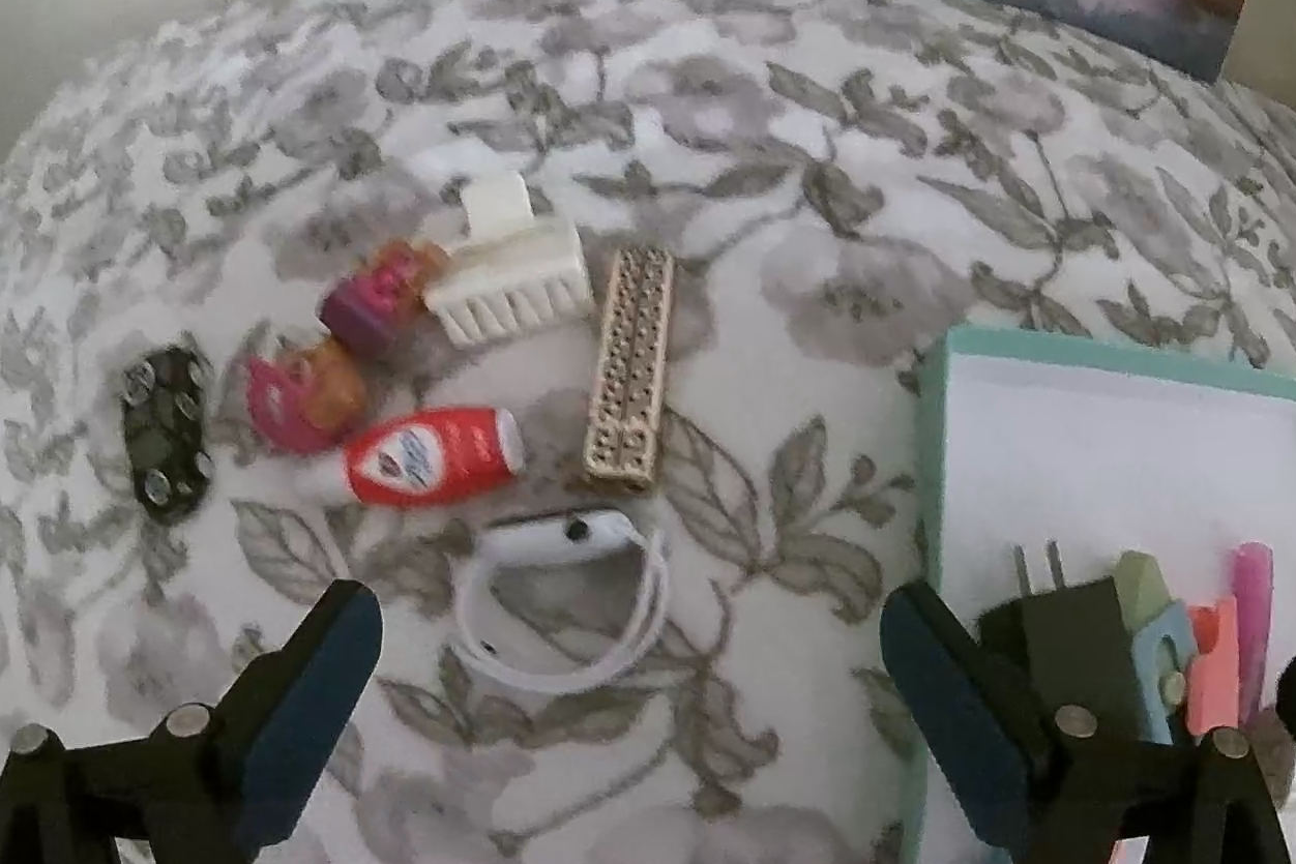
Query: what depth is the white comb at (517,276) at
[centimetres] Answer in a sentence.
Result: Measured from the camera, the white comb at (517,276) is 19.1 centimetres away.
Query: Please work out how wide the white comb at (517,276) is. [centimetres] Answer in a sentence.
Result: The white comb at (517,276) measures 4.3 centimetres across.
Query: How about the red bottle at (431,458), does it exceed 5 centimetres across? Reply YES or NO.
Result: NO.
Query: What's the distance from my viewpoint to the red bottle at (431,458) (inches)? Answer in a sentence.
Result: The camera sees the red bottle at (431,458) at a depth of 7.1 inches.
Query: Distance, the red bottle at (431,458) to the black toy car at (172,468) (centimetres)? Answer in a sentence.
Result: The 3D distance between the red bottle at (431,458) and the black toy car at (172,468) comes to 11.1 centimetres.
